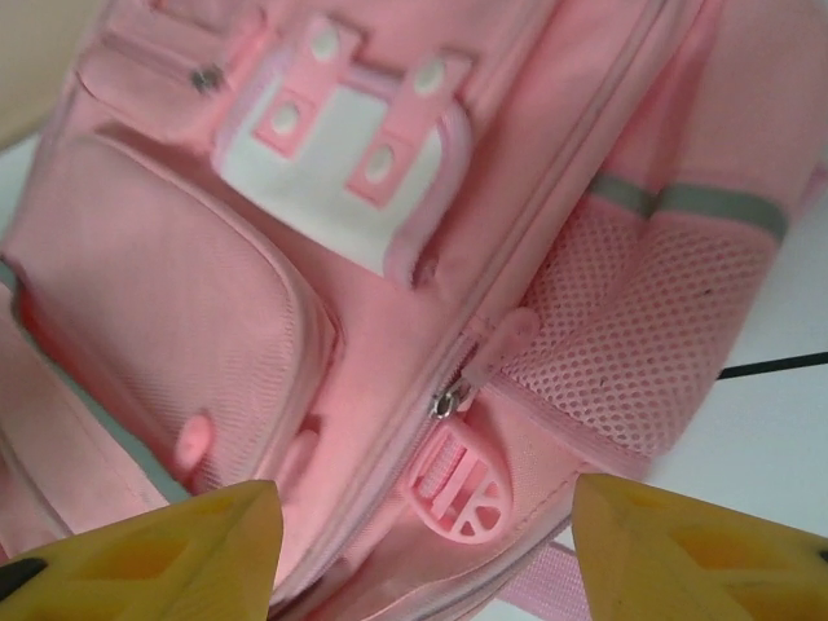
Could you work out the 3D offset from the gripper's fingertips to the grey reflective strip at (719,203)? Three numbers please, in cm, along the camera axes: x right, y down, z forward.
(8.5, -6.6, 5.1)
